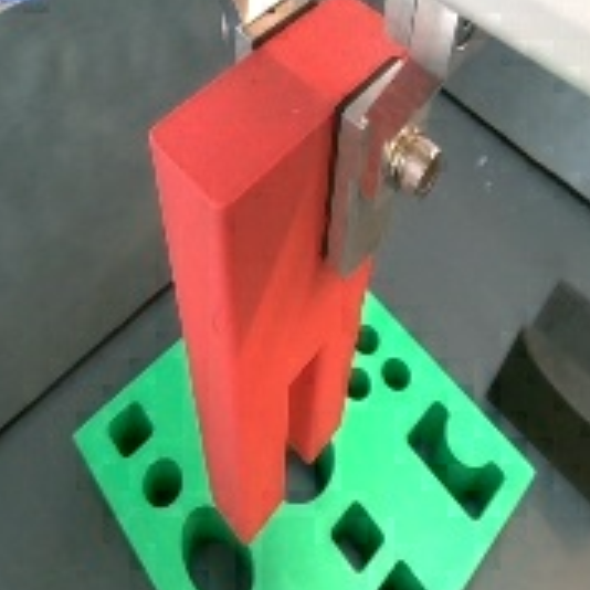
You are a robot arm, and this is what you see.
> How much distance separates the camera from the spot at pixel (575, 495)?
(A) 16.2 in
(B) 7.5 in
A
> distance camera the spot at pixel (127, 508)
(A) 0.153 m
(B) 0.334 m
B
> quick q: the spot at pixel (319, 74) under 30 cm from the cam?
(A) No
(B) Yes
B
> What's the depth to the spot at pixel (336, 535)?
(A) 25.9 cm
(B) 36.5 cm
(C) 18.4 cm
B
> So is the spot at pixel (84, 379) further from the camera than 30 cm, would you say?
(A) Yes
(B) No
A
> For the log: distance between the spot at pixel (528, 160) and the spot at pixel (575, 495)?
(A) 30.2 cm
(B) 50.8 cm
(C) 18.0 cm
A
